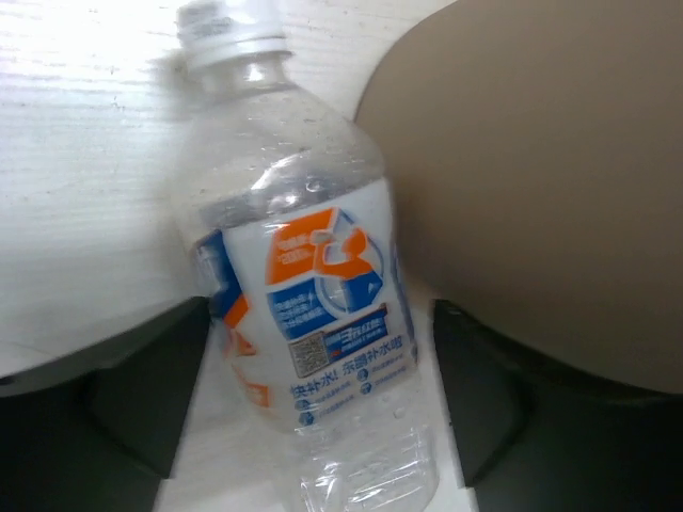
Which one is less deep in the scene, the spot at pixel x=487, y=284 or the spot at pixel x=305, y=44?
spot at pixel x=487, y=284

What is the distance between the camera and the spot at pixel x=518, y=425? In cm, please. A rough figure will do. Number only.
8

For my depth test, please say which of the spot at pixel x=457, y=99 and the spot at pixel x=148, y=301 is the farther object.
spot at pixel x=148, y=301

